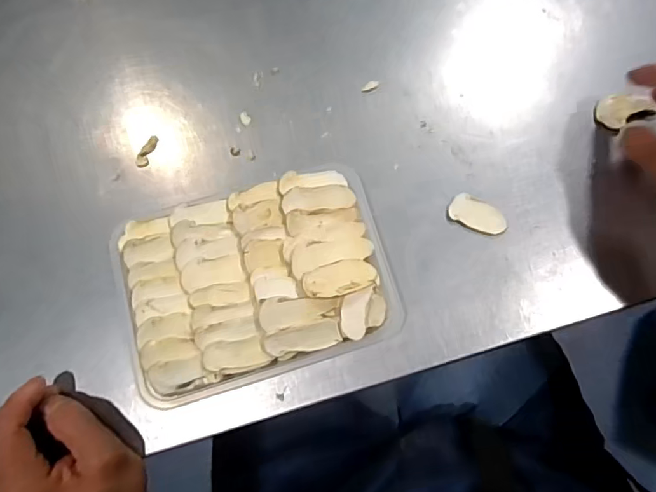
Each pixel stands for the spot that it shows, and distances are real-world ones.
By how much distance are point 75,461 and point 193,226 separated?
163 mm

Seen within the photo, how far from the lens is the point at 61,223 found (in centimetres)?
41.8

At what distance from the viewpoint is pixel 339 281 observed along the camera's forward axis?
333mm

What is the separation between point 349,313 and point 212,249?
0.347ft

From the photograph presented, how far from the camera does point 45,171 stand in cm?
42.1

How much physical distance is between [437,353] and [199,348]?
165 millimetres

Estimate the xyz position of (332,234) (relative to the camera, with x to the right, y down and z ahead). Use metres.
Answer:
(0.004, -0.008, 0.345)

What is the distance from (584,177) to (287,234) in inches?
9.36

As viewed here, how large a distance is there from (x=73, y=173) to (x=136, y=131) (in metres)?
0.064

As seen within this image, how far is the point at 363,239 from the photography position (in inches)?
13.84

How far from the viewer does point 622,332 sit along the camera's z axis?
1.055m

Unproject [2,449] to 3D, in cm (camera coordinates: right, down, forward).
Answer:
(-18.7, 11.8, 30.1)

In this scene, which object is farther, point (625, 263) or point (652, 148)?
point (625, 263)

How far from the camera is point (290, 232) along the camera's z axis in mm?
347

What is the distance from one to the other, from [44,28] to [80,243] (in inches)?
7.42

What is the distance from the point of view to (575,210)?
0.369 m

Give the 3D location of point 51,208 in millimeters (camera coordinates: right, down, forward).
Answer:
(-224, -30, 418)

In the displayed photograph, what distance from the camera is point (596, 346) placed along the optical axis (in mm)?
1052

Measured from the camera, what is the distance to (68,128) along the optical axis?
1.403 feet
